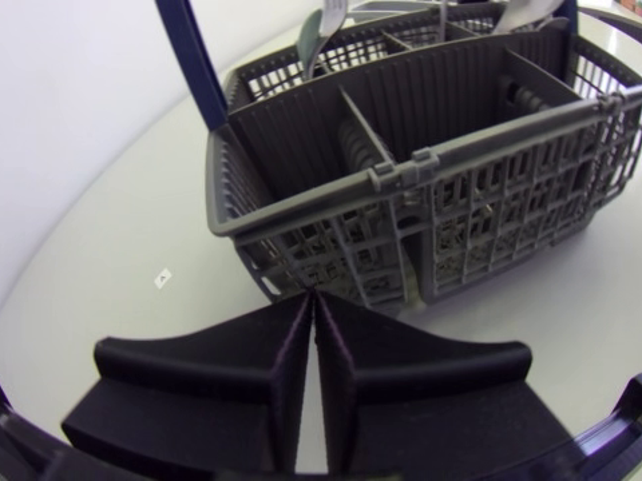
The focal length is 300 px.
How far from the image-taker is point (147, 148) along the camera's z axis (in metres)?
0.433

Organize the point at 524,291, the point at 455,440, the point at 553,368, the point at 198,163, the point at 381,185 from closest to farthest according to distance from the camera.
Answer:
the point at 455,440
the point at 381,185
the point at 553,368
the point at 524,291
the point at 198,163

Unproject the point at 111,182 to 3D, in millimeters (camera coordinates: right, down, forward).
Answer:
(-348, -91, 411)

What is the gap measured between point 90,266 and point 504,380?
408 mm

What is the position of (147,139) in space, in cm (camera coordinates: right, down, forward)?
(-31.0, -17.6, 45.6)

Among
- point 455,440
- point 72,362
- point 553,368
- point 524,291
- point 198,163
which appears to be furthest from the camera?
point 198,163

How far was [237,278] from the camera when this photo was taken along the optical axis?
22.6cm

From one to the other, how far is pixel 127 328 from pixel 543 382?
316 millimetres

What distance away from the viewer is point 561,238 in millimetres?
161

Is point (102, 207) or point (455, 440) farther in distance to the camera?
point (102, 207)

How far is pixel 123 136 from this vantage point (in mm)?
474

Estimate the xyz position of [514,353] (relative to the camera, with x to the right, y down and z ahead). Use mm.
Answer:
(32, 19, 40)

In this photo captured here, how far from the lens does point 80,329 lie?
242 millimetres

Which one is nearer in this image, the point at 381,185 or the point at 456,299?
the point at 381,185

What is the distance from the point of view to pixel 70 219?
397 mm

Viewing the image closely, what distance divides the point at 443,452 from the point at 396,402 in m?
0.012

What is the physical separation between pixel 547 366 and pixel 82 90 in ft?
2.276

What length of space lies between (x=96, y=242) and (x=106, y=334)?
0.157 m

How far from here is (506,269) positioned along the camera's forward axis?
0.166 meters

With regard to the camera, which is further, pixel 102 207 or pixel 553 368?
pixel 102 207

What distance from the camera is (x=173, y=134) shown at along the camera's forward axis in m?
0.429

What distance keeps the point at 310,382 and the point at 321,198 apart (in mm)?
115

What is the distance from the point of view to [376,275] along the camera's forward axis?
0.443ft
